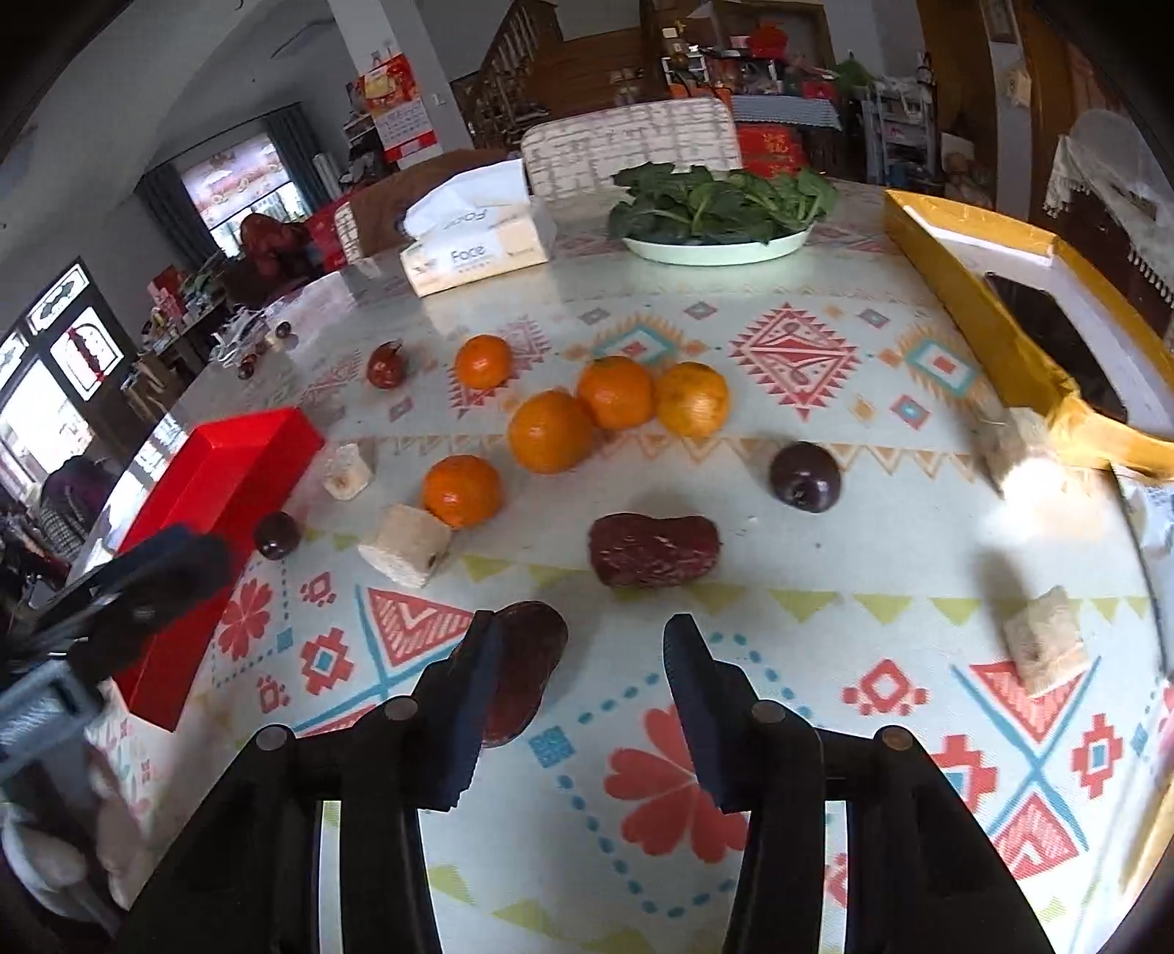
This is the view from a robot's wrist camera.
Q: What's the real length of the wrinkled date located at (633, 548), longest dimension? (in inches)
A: approximately 1.7in
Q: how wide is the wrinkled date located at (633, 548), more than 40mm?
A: nope
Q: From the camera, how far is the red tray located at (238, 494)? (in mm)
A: approximately 223mm
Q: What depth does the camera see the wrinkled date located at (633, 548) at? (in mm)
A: approximately 142mm
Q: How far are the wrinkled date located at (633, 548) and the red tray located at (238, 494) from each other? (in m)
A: approximately 0.245m
